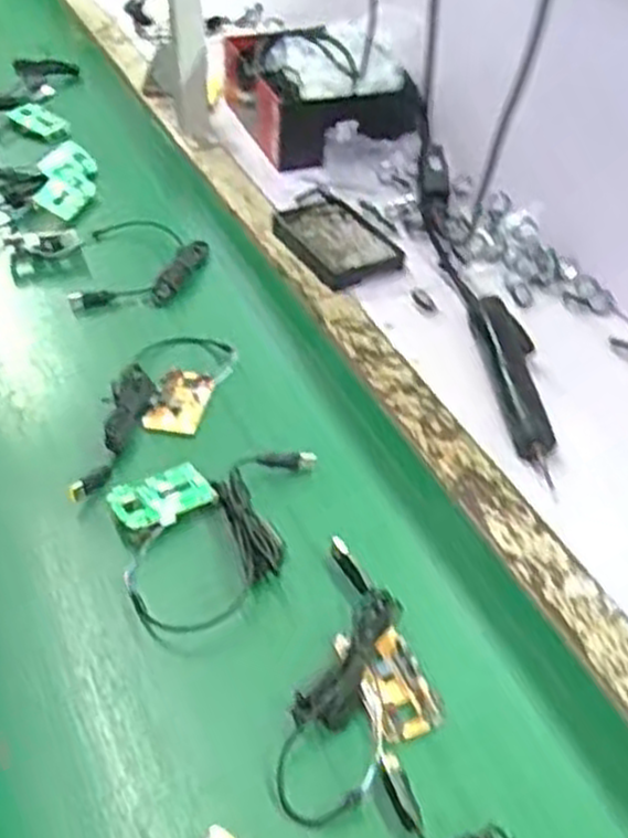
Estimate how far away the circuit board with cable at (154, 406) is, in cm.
74.2
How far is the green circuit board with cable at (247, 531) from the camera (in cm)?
64.0
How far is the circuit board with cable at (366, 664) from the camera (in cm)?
55.4
